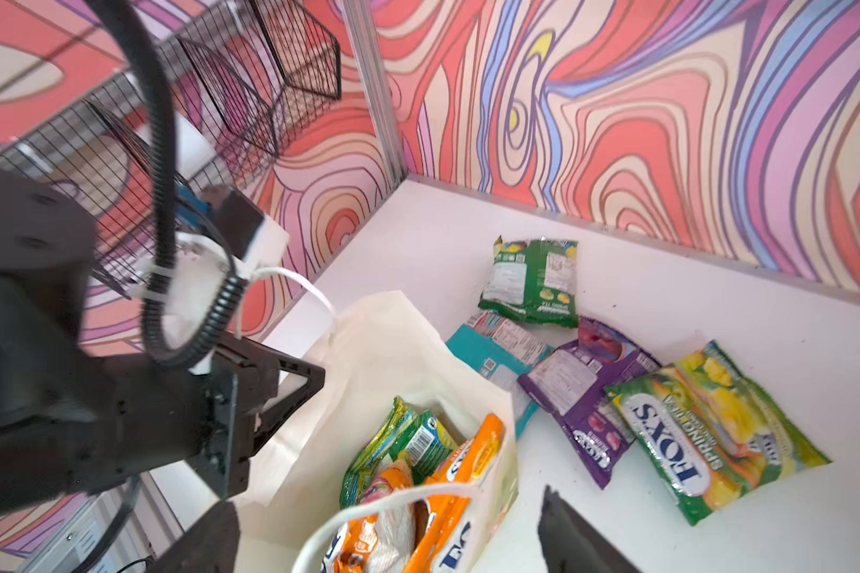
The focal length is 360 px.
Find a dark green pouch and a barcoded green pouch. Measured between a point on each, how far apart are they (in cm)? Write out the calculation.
Dark green pouch: at (533, 281), depth ≈ 52.6 cm
Barcoded green pouch: at (418, 440), depth ≈ 35.1 cm
Difference in the image plane ≈ 24.7 cm
Depth difference = 52.6 - 35.1 = 17.5 cm
Straight-line distance = √(difference in the image plane² + depth difference²) = √(24.7² + 17.5²) = 30.3 cm
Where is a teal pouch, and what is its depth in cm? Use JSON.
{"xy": [489, 347], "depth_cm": 47.7}
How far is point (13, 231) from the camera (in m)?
0.107
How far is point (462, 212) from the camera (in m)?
0.696
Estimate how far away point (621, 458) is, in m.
0.405
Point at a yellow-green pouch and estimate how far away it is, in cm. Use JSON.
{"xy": [709, 435], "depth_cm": 36.3}
